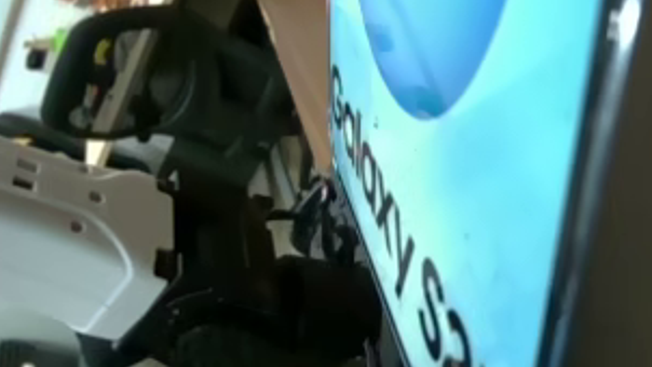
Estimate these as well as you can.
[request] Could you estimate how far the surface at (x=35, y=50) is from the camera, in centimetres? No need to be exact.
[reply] 216 cm
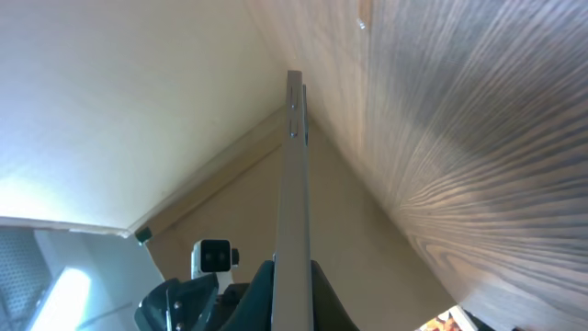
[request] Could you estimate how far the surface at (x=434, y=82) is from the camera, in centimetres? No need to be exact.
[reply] 20 cm
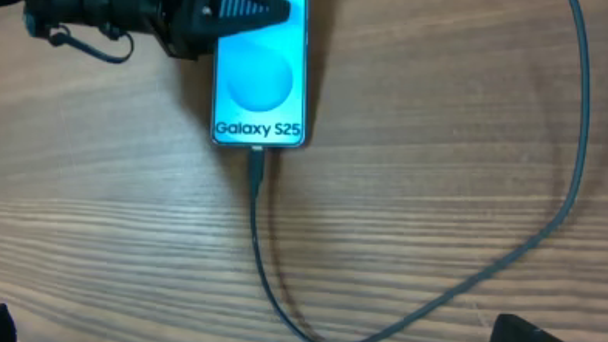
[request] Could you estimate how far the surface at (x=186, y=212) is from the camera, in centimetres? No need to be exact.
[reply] 41 cm
